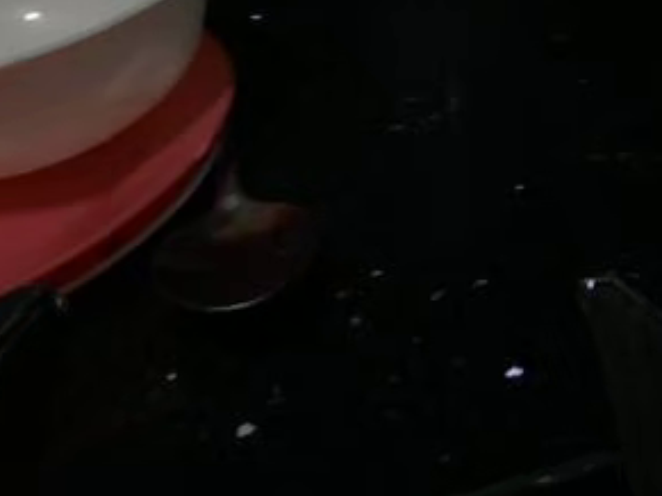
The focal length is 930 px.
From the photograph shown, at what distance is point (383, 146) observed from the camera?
0.276 m

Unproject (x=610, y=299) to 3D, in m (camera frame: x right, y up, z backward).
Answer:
(0.031, -0.005, -0.108)

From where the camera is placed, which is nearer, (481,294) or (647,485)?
(647,485)

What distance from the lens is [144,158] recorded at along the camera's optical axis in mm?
267

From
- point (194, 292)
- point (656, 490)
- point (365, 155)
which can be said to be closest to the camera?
point (656, 490)

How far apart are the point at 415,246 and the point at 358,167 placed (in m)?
0.044

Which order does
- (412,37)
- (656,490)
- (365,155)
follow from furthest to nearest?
(412,37), (365,155), (656,490)

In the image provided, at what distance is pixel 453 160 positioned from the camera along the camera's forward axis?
0.264 metres

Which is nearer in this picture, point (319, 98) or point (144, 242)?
point (144, 242)

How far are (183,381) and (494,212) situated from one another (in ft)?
0.296

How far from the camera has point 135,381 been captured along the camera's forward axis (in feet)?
0.675

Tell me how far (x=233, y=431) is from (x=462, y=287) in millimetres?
63

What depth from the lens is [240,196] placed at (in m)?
0.258

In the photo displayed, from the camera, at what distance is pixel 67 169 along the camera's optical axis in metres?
0.273

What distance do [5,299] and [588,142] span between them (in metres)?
0.199

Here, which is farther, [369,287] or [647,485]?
[369,287]

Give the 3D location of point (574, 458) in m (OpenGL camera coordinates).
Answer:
(0.043, -0.037, -0.174)

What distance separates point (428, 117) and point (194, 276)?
106 millimetres

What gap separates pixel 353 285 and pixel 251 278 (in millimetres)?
28

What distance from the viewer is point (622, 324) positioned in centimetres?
10.6

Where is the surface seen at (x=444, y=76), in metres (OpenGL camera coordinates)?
(0.038, 0.058, -0.312)

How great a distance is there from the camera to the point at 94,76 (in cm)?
23.6

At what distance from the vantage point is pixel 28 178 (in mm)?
271
